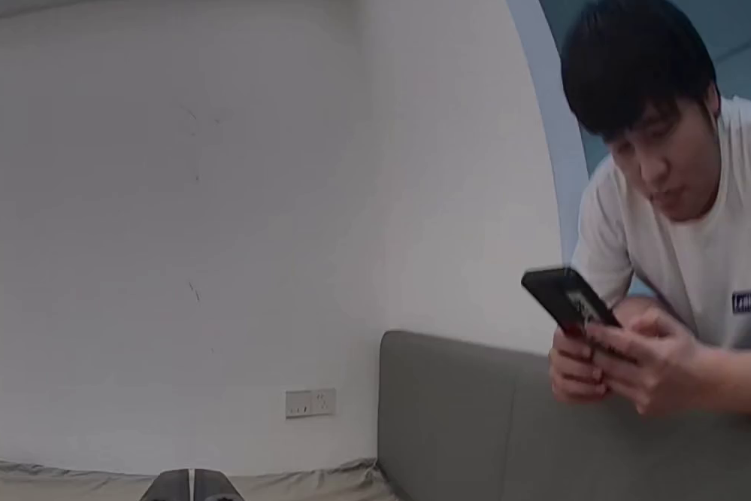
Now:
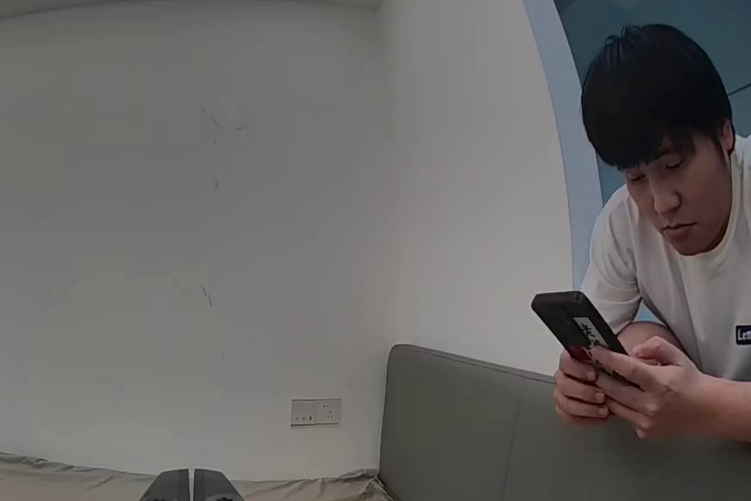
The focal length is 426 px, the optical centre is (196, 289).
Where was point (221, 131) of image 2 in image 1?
[200, 125]
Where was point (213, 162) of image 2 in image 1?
[194, 157]
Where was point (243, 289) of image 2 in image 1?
[230, 283]
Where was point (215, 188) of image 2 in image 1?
[197, 183]
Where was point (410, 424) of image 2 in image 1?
[405, 410]
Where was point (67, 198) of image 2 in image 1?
[49, 200]
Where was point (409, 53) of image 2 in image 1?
[386, 38]
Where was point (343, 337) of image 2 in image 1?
[334, 326]
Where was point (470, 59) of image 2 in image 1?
[447, 40]
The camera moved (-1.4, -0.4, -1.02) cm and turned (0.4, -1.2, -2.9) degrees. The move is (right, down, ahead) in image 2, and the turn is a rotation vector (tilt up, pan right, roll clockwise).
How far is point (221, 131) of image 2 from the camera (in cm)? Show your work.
Match in image 1: (200, 125)
Lens distortion: small
Corrected for the turn = (200, 125) rotated by (-0.4, 1.2, 2.9) degrees = (217, 129)
Shift in x = 217 - 221 = -4 px, too small to triangulate
Estimated depth ≈ 147.0 cm
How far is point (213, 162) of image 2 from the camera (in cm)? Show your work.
Match in image 1: (194, 157)
Lens distortion: small
Corrected for the turn = (194, 157) rotated by (-0.4, 1.2, 2.9) degrees = (210, 161)
Shift in x = 210 - 213 = -3 px, too small to triangulate
Estimated depth ≈ 146.7 cm
